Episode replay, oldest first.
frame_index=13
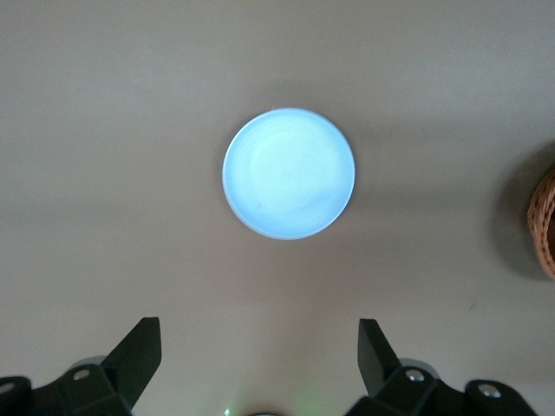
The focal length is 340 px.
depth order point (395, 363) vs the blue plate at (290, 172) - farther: the blue plate at (290, 172)
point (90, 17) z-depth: 0.47m
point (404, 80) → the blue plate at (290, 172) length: 0.22m
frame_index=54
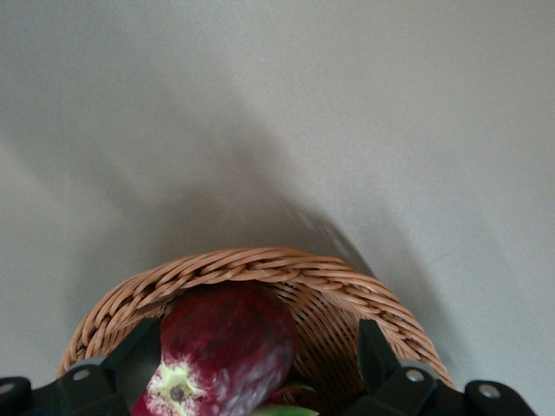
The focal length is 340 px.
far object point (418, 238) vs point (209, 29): point (418, 238)
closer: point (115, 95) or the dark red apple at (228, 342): the dark red apple at (228, 342)
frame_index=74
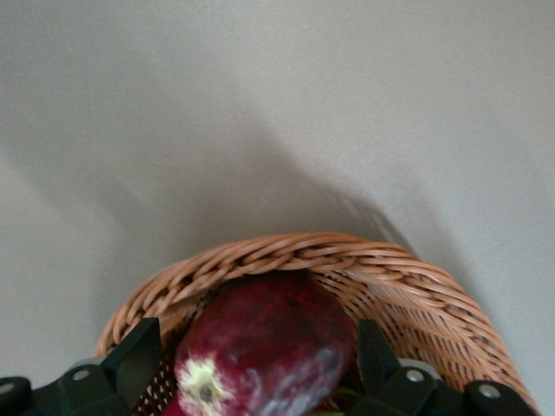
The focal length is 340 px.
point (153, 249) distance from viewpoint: 0.22m
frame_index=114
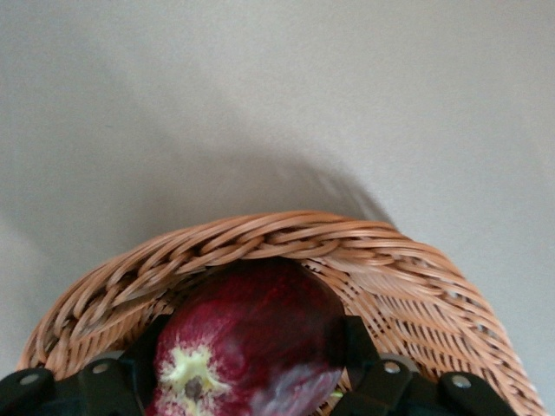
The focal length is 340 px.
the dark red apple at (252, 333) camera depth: 0.12m
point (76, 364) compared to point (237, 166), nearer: point (76, 364)
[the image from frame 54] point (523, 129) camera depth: 0.23m
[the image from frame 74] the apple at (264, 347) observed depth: 0.15m
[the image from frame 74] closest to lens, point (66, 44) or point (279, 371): point (279, 371)
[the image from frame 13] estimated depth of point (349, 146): 0.52m
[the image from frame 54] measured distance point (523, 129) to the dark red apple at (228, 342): 0.24m
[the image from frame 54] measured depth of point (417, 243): 0.25m
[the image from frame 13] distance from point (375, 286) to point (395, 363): 0.50m
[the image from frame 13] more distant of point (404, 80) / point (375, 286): point (375, 286)
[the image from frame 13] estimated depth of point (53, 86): 0.50m
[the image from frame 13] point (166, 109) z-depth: 0.51m
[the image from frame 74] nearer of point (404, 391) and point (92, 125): point (404, 391)
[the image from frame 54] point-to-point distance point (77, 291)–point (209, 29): 0.20m
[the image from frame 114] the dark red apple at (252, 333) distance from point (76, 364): 0.08m
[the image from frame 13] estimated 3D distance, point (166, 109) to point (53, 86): 0.17m
